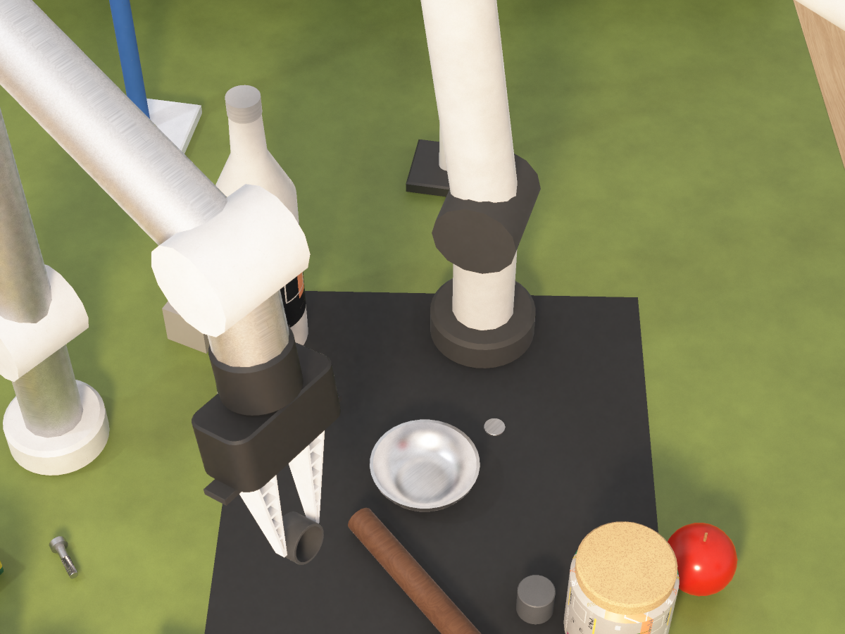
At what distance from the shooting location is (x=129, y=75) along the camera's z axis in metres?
1.652

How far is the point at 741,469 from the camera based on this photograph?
142.3 centimetres

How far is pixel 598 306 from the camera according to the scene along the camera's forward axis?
155.6cm

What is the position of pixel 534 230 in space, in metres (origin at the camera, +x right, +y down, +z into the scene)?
(0.117, -0.091, 1.630)

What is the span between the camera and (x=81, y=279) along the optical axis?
5.195ft

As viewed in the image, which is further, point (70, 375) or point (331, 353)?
point (331, 353)

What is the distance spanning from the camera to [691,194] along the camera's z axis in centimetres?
166.5

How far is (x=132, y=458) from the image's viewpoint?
1432mm

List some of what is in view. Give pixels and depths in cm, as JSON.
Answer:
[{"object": "bowl", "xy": [424, 465], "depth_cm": 142.1}, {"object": "coin", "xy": [494, 427], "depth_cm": 145.2}]

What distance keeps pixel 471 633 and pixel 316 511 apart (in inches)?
7.49

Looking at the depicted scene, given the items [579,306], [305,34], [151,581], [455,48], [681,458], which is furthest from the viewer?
[305,34]

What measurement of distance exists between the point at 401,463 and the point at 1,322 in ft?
1.240

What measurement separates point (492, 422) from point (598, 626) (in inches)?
10.80

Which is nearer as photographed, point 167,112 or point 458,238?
point 458,238

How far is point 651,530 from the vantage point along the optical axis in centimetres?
125.7

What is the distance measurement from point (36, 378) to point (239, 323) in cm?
39.0

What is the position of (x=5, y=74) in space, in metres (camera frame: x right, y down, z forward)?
(-0.272, -0.158, 1.016)

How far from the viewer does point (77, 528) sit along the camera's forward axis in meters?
1.381
